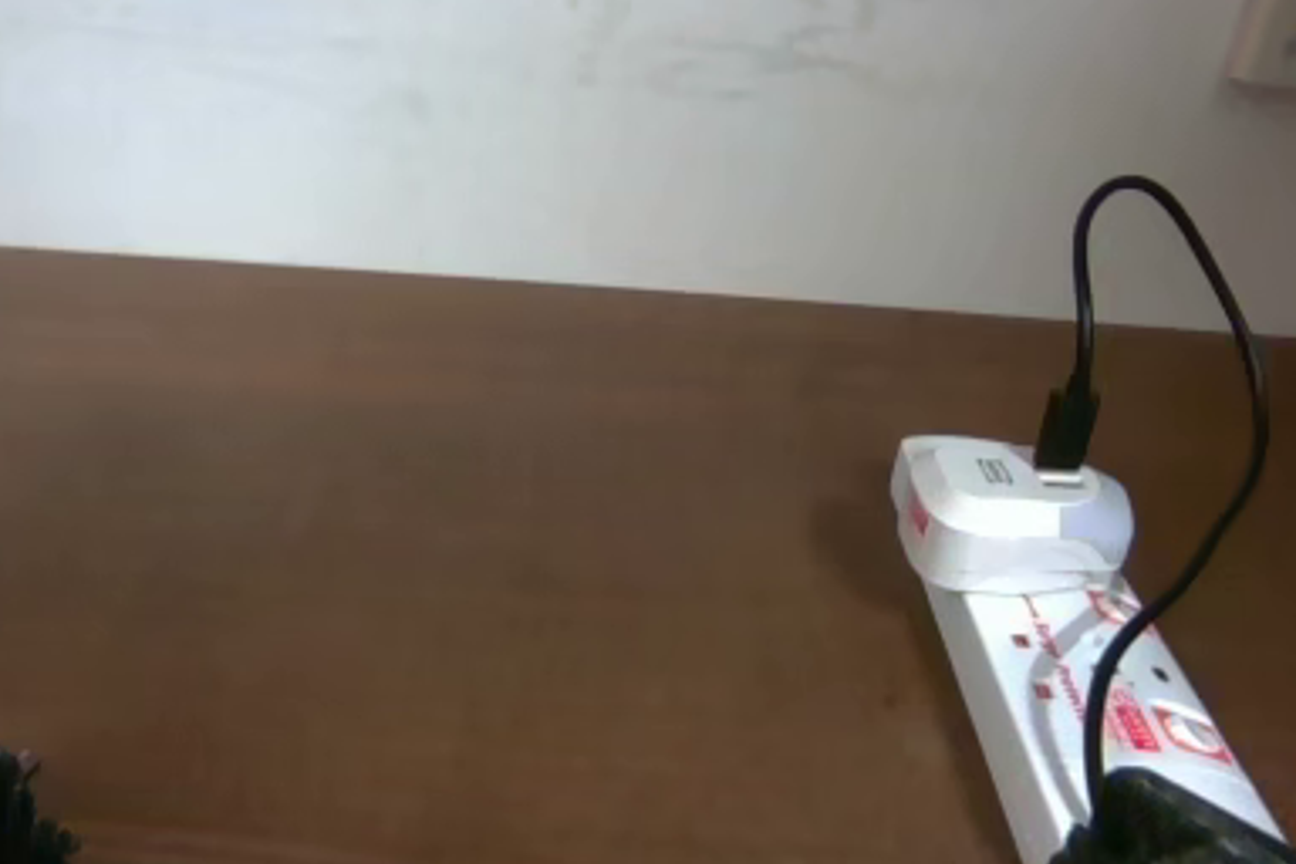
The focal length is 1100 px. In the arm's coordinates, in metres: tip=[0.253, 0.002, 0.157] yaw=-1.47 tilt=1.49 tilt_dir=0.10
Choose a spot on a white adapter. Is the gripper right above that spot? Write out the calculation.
White adapter: at (1017, 538)
Going straight down, the gripper lands: below the image
Gap right in the image ≈ 0.148 m
Gap up in the image ≈ 0.219 m
Image right, in the arm's axes = (cos(yaw), sin(yaw)) = (cos(-1.47), sin(-1.47)) = (0.101, -0.995)
Image up, in the arm's axes = (-sin(yaw), cos(yaw)) = (0.995, 0.101)
Move = gap right * image right + gap up * image up = 0.148 * (0.101, -0.995) + 0.219 * (0.995, 0.101) = (0.233, -0.125) m
New position = tip + move = (0.253, 0.002) + (0.233, -0.125) = (0.486, -0.123) m
Distance to move = sqrt(0.233^2 + (-0.125)^2) = 0.264 m
Lined up (within 0.02 m)? 0.264 >= 0.02, so no
